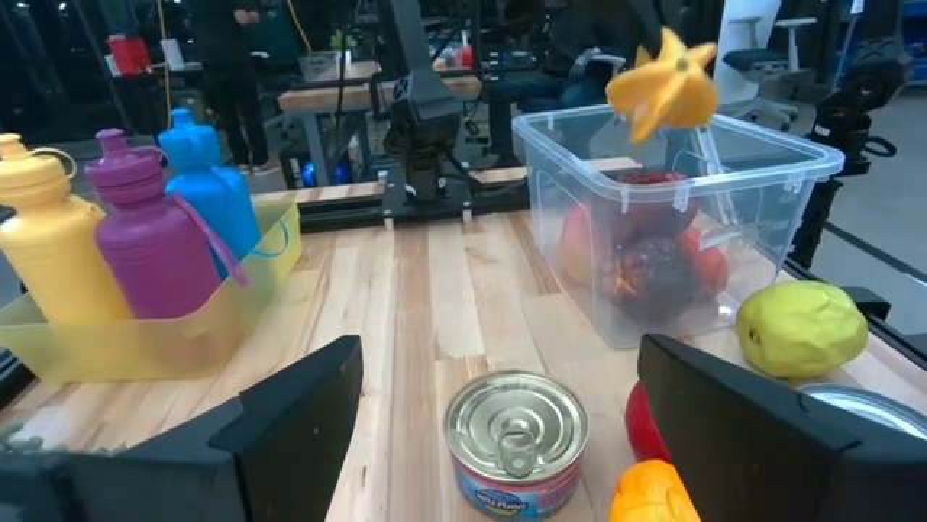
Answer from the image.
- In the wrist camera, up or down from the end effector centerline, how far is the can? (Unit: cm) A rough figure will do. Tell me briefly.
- I'd say 13 centimeters down.
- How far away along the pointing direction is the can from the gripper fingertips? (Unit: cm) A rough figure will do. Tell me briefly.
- 12 centimeters along the approach axis.
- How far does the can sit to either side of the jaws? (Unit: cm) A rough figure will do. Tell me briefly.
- 2 centimeters right or so.
